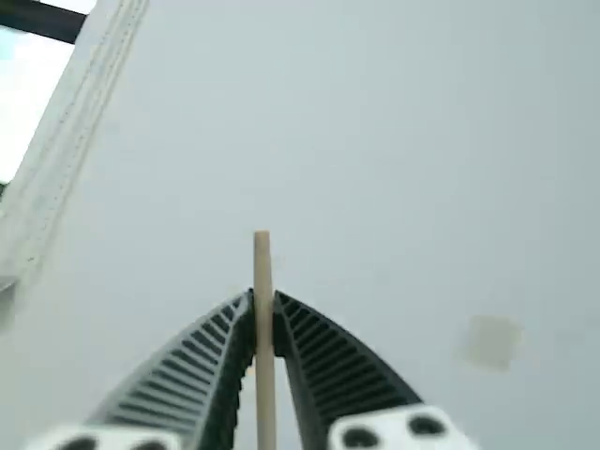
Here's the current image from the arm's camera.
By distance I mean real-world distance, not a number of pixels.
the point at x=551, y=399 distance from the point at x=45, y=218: 0.60 meters.
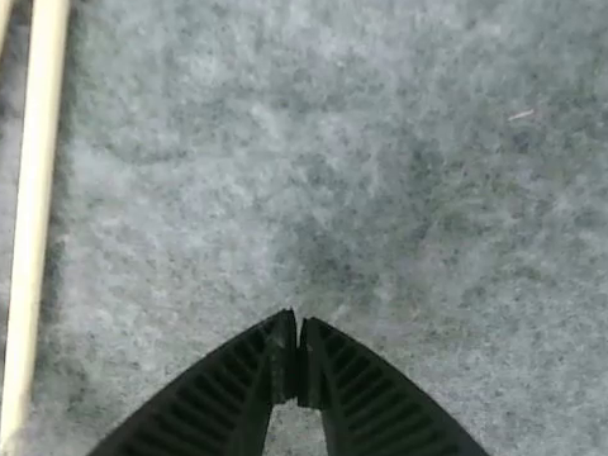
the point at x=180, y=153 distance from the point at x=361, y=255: 0.04 meters.
